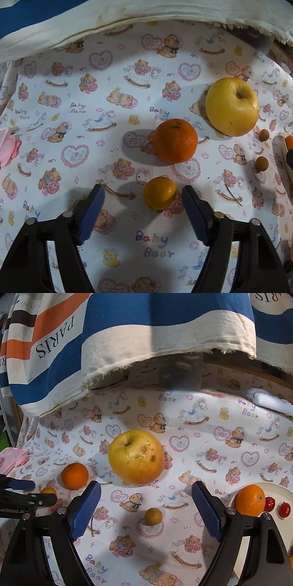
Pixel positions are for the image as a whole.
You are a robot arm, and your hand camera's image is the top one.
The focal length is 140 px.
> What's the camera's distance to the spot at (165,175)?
I'd estimate 14.6 cm.
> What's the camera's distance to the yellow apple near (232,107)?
I'd estimate 14.3 cm.
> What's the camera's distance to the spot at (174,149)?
I'd estimate 13.2 cm.
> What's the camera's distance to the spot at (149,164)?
I'd estimate 15.1 cm.
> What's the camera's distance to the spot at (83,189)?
I'd estimate 12.5 cm.
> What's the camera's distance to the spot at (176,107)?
I'd estimate 21.0 cm.
